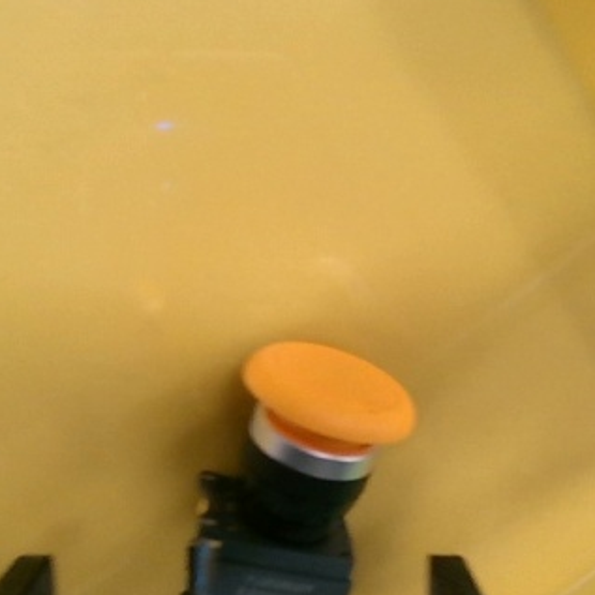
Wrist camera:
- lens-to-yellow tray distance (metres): 0.157
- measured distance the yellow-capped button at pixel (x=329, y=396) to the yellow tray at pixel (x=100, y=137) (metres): 0.075
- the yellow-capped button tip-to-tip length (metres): 0.039
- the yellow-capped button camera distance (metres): 0.155
